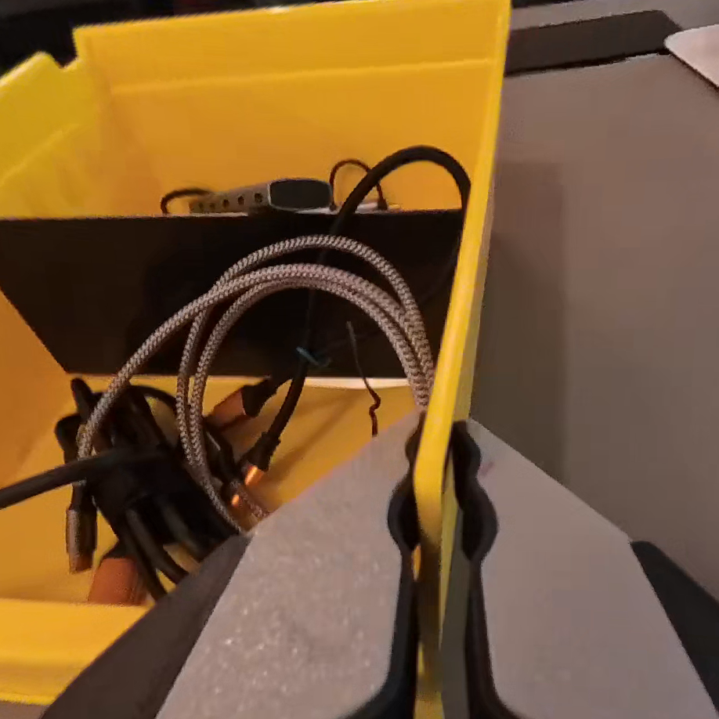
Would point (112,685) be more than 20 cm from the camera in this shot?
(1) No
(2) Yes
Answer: (1) No
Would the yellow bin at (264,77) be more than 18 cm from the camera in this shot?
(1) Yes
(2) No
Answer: (1) Yes
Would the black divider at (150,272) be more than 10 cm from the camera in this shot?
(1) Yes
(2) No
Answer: (1) Yes
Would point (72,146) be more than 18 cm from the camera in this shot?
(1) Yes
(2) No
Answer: (1) Yes
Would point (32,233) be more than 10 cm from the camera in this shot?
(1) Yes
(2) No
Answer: (1) Yes
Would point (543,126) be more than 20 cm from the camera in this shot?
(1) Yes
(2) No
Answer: (1) Yes
